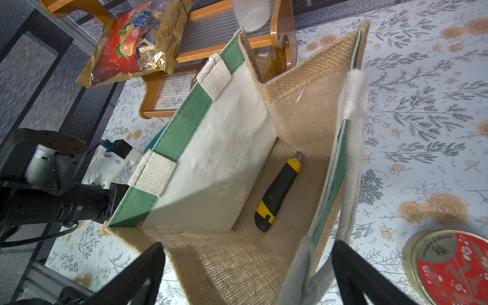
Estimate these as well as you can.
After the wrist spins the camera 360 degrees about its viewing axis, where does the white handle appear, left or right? right
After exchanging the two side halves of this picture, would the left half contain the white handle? yes
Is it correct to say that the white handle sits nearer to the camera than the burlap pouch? yes
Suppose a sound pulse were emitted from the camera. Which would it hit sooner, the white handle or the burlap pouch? the white handle
